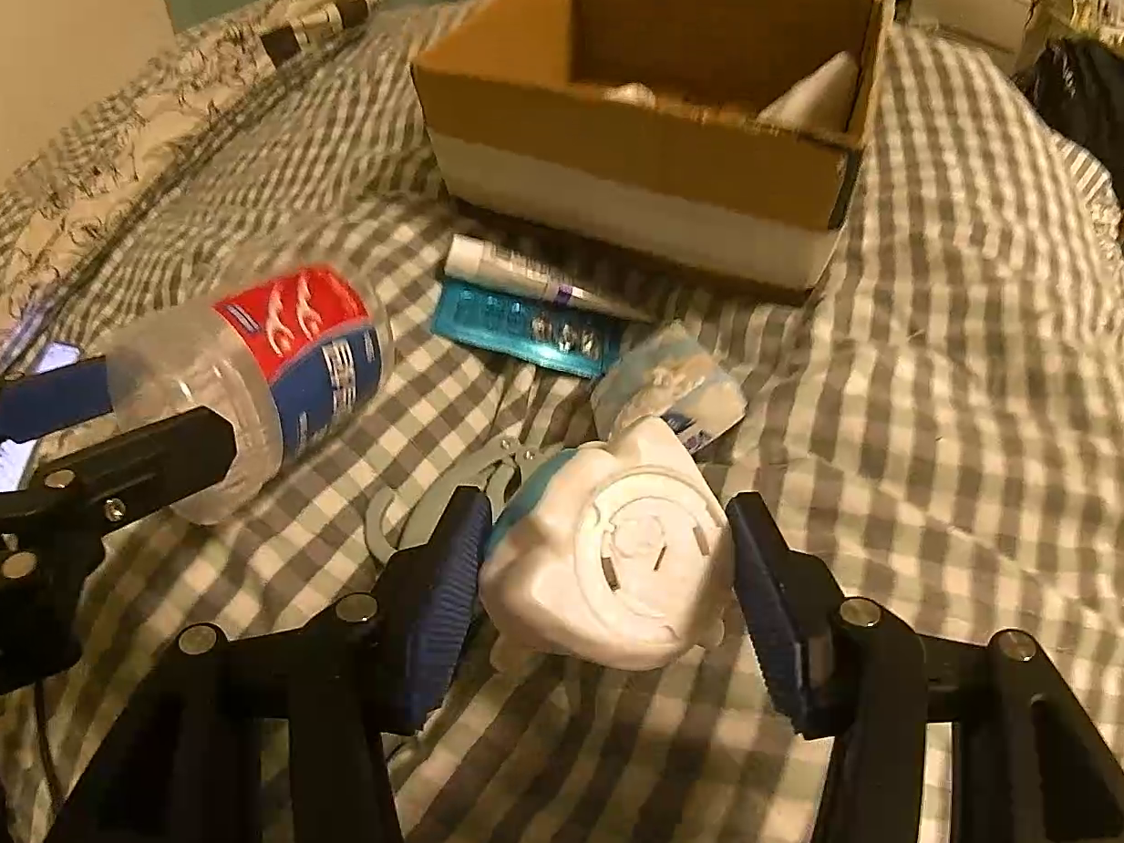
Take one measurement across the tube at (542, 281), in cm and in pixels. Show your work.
True size ≈ 10.3 cm
Edge pixels: (449, 253), (644, 312)
Apparent size = √((644 − 449)² + (312 − 253)²) = 204 px
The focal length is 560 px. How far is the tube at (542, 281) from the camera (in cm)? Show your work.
Distance = focal length × true size ÷ apparent size = 560 × 10.3 ÷ 204 = 28.3 cm
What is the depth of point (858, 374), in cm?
19.4
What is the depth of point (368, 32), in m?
0.581
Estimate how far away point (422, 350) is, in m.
0.238
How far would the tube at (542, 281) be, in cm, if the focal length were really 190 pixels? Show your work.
Distance = focal length × true size ÷ apparent size = 190 × 10.3 ÷ 204 = 9.6 cm
